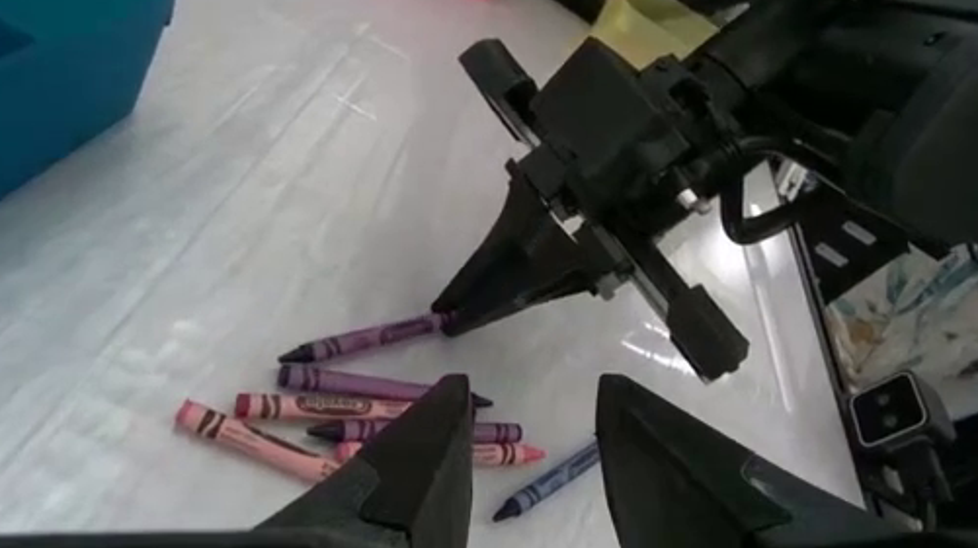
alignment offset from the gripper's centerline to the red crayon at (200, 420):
Left 10.3 centimetres / down 5.5 centimetres.
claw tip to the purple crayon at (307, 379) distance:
14.8 centimetres.
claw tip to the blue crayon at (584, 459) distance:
18.6 centimetres.
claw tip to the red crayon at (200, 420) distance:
14.6 centimetres.
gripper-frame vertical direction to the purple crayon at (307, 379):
Down.
